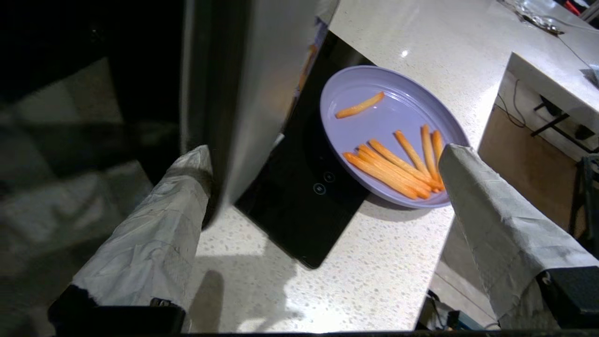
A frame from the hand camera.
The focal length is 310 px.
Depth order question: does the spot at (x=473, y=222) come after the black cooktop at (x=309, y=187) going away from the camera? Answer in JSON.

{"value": false}

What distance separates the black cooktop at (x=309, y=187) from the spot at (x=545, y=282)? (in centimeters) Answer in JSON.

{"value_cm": 24.0}

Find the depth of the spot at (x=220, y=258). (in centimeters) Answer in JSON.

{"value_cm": 24.7}

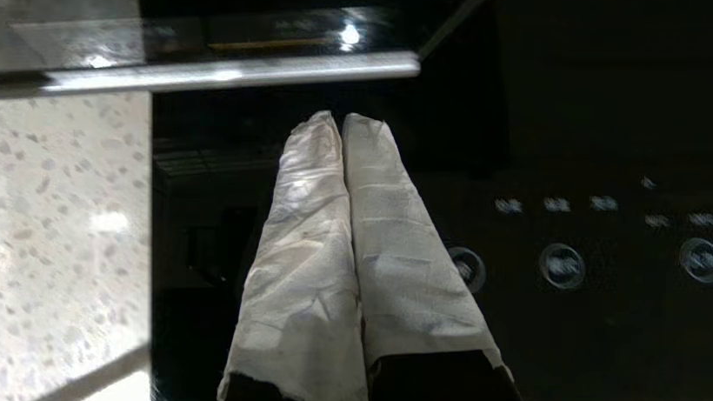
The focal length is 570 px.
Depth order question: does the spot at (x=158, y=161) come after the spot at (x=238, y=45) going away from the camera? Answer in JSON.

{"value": true}

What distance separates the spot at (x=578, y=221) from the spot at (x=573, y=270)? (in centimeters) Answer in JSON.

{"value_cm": 1.6}

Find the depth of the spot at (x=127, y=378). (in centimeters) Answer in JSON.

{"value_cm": 15.9}

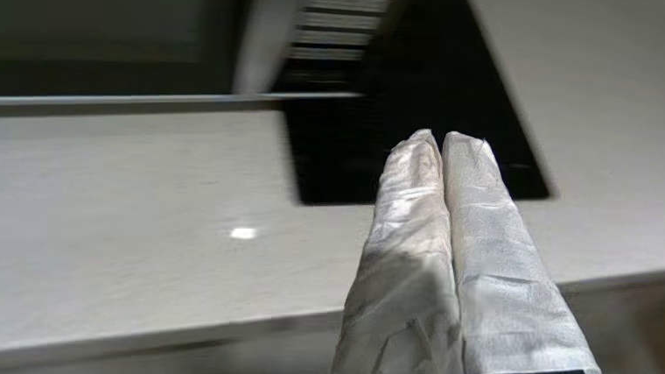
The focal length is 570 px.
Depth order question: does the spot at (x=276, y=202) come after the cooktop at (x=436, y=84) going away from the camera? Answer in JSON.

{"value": false}

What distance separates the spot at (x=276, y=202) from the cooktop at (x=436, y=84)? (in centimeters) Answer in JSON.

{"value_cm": 24.9}

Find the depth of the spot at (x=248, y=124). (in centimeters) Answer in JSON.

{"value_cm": 54.0}

